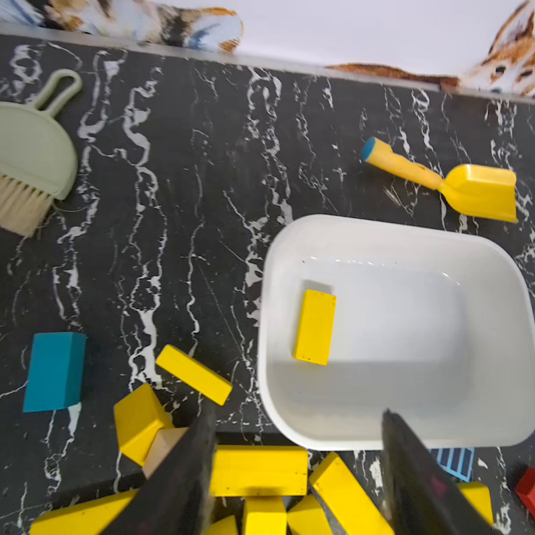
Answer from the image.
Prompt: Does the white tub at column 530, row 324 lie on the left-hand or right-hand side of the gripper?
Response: Right

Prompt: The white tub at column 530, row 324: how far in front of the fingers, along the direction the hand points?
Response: 14.6 cm

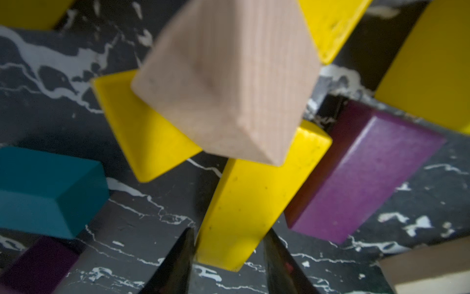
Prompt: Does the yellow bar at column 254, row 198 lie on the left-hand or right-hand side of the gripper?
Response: Right

